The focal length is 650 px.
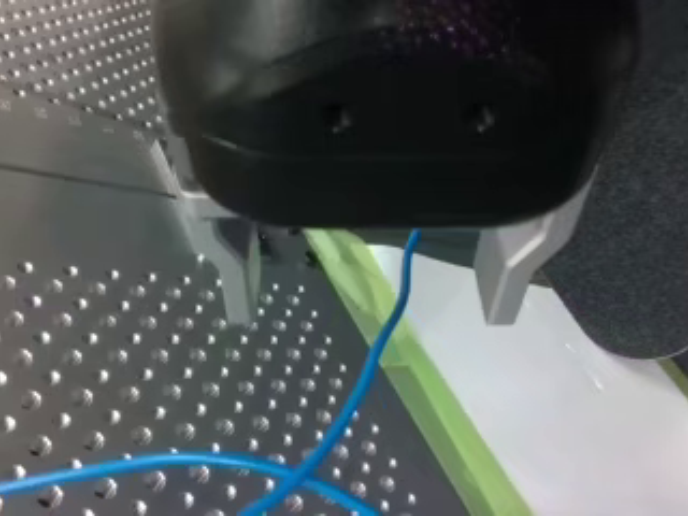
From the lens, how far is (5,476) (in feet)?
0.716

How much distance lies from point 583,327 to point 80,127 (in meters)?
0.468

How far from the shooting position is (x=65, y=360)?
0.269 metres

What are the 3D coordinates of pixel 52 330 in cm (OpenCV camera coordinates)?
(-12.3, 3.0, 27.2)

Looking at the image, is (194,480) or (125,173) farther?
(125,173)

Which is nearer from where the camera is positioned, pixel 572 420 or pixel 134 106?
pixel 134 106

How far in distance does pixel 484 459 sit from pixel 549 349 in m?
0.192

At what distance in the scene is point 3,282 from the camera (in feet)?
0.908

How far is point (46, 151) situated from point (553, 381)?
0.393m

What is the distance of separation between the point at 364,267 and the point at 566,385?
0.197 meters

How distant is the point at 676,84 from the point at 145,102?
0.479m

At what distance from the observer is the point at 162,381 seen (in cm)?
28.6

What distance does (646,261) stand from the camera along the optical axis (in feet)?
1.996

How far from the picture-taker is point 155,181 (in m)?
0.391

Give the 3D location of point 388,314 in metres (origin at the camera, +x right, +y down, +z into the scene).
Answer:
(0.029, 0.038, 0.431)

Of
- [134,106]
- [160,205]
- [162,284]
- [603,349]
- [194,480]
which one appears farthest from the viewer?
[603,349]

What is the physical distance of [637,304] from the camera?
599mm

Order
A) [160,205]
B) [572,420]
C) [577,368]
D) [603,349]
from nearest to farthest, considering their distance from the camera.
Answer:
[160,205] → [572,420] → [577,368] → [603,349]

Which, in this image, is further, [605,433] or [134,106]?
[605,433]

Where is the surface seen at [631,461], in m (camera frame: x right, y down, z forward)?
(0.214, 0.152, 0.493)

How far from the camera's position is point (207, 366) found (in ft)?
1.008

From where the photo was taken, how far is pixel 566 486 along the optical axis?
1.371 ft

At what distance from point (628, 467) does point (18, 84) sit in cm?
48.4
